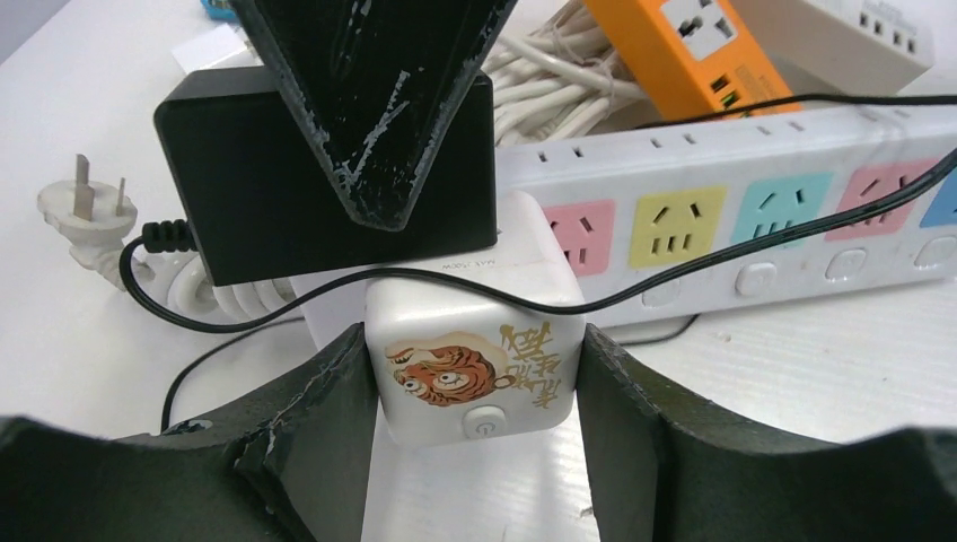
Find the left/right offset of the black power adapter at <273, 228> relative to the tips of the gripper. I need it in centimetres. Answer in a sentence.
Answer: With respect to the gripper tips, the lateral displacement of the black power adapter at <273, 228> is 5.0 centimeters to the left.
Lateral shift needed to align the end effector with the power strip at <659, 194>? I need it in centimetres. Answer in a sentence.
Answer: Compared with the fingertips, the power strip at <659, 194> sits off to the side by 6.4 centimeters to the right.
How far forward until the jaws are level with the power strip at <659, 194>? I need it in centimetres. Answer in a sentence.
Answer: Looking down the gripper's axis, the fingertips are behind the power strip at <659, 194> by 4.7 centimeters.
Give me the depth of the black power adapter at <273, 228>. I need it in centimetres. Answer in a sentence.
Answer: The depth of the black power adapter at <273, 228> is 11.9 centimeters.
